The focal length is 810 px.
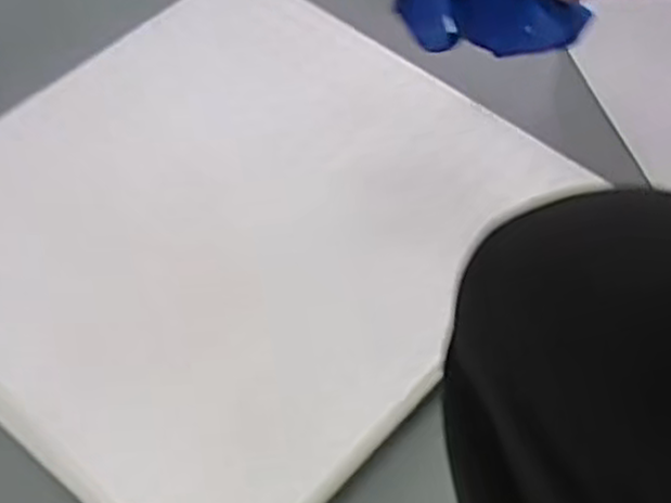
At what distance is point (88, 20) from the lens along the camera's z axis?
1438mm

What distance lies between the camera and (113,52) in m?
0.979

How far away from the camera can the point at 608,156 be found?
0.847 metres

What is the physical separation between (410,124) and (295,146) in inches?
5.29

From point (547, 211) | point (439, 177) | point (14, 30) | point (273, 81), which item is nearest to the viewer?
point (547, 211)

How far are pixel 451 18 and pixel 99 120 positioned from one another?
0.443 m

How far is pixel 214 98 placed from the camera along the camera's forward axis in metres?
0.974

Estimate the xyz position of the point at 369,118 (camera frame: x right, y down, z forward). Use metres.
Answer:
(0.039, -0.152, 0.946)

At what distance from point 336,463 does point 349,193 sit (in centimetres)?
31.0

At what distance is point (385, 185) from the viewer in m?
0.897

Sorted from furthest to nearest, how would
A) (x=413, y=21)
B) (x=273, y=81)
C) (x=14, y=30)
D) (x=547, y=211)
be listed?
(x=14, y=30) → (x=273, y=81) → (x=413, y=21) → (x=547, y=211)

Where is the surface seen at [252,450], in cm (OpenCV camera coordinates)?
(-7.5, 18.0, 72.6)

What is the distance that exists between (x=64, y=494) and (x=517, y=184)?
0.547m

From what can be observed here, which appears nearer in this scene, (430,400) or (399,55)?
(430,400)

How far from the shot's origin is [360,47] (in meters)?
1.013

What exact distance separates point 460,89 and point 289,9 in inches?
10.34

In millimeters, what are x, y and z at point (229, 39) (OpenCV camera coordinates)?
(-131, -261, 1031)

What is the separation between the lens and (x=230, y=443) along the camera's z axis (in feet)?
2.396

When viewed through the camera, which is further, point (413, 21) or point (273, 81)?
point (273, 81)

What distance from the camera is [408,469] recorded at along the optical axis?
738mm

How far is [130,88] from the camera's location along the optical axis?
3.150ft

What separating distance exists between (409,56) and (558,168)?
0.255m

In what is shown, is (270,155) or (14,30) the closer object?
(270,155)
